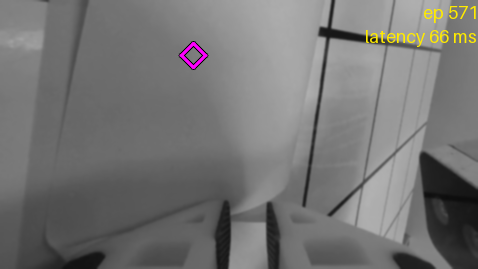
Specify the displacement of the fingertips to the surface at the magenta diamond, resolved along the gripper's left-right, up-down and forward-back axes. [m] 0.013 left, 0.044 up, 0.007 forward
